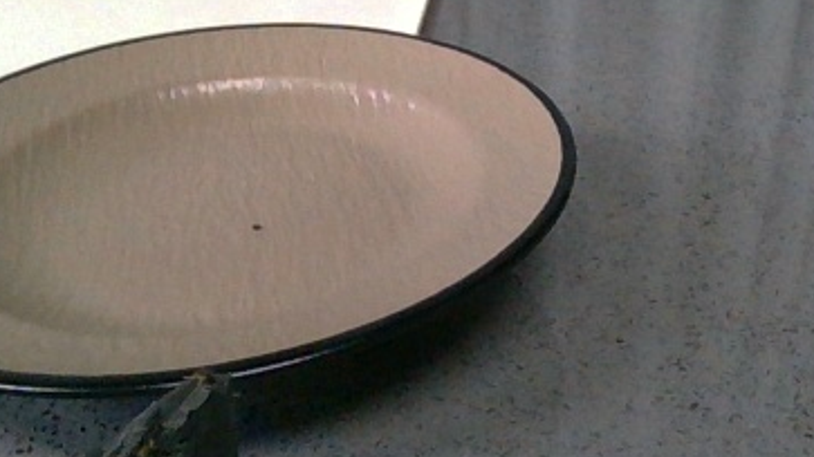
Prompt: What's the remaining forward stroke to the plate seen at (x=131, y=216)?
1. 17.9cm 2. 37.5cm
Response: 1.

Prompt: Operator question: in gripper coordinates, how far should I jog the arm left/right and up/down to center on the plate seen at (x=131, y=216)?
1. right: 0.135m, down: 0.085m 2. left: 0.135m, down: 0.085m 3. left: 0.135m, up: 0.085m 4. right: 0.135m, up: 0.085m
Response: 2.

